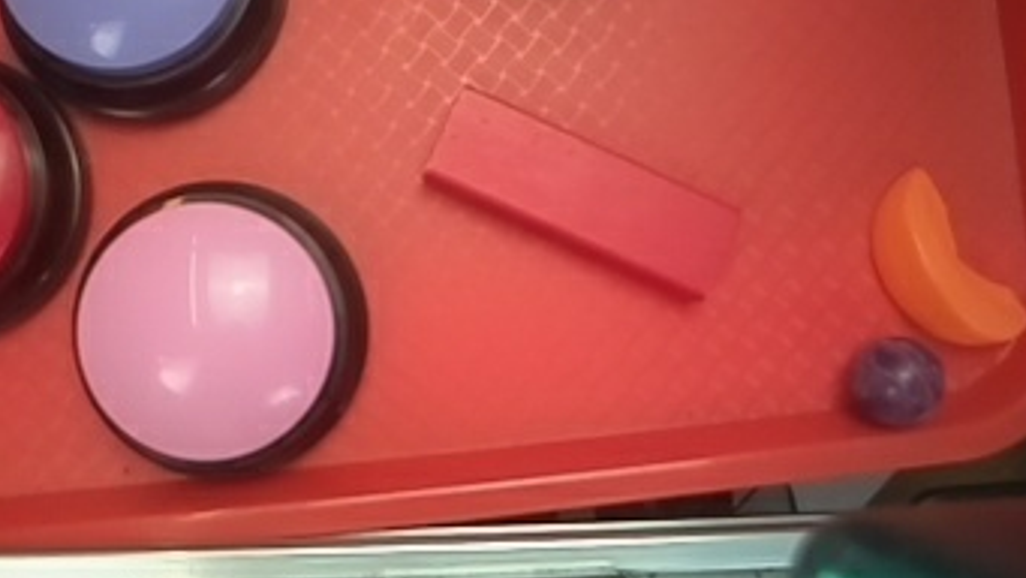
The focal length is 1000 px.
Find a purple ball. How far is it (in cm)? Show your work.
Pixel: (895, 383)
Edge pixels: (846, 383), (943, 383)
Apparent size = 943 - 846 = 97 px
Real size: about 2.8 cm
Distance = focal length * real size / apparent size = 1000 * 2.8 / 97 = 28.9 cm
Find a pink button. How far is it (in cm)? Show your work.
Pixel: (212, 326)
Edge pixels: (73, 329), (365, 329)
Apparent size = 365 - 73 = 292 px
Real size: about 8.2 cm
Distance = focal length * real size / apparent size = 1000 * 8.2 / 292 = 28.1 cm
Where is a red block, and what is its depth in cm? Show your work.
Pixel: (588, 194)
Edge pixels: (443, 132), (728, 261)
Apparent size = sqrt((728 - 443)^2 + (261 - 132)^2) = 313 px
Real size: about 9.1 cm
Distance = focal length * real size / apparent size = 1000 * 9.1 / 313 = 29.1 cm
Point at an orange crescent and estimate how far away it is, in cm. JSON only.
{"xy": [940, 263], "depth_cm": 29.6}
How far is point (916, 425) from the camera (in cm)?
29.7
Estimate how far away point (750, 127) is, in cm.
30.4
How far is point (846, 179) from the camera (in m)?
0.304
